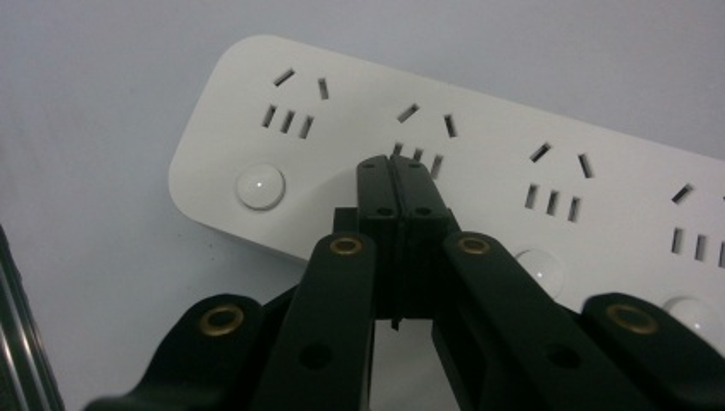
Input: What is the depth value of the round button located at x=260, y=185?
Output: I'd estimate 11.3 cm.
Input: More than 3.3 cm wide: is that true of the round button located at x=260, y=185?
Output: No
